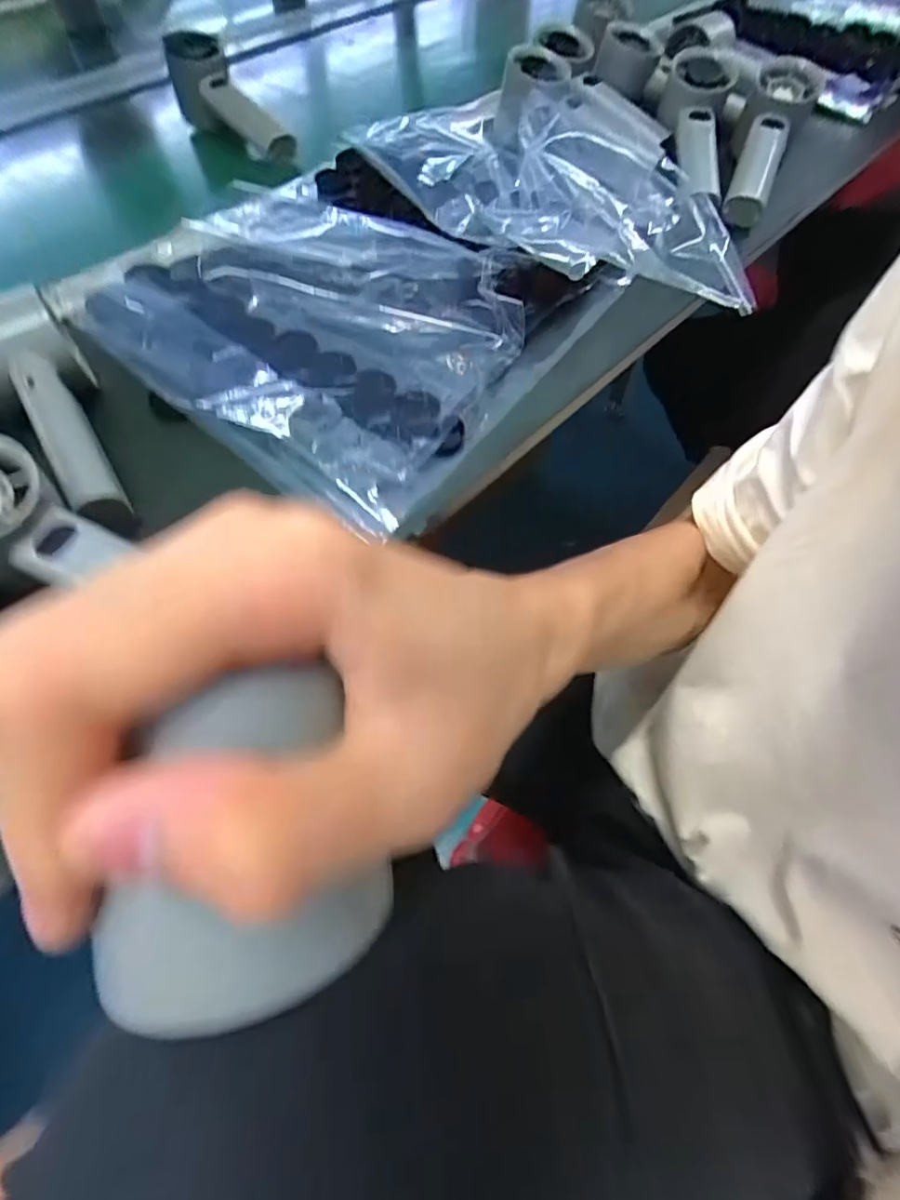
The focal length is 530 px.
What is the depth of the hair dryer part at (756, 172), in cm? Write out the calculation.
Opposite edges: (775, 116), (736, 228)
Real span ~ 10.3 cm
Span in pixels = sqrt((775 - 736)**2 + (228 - 116)**2) = 119 px
Distance = focal length * real span / span in pixels = 530 * 10.3 / 119 = 45.9 cm
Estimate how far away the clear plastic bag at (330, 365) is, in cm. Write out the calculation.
Opposite edges: (91, 292), (403, 520)
Real span ~ 25.5 cm
Span in pixels = sqrt((403 - 91)**2 + (520 - 292)**2) = 386 px
Distance = focal length * real span / span in pixels = 530 * 25.5 / 386 = 35.0 cm
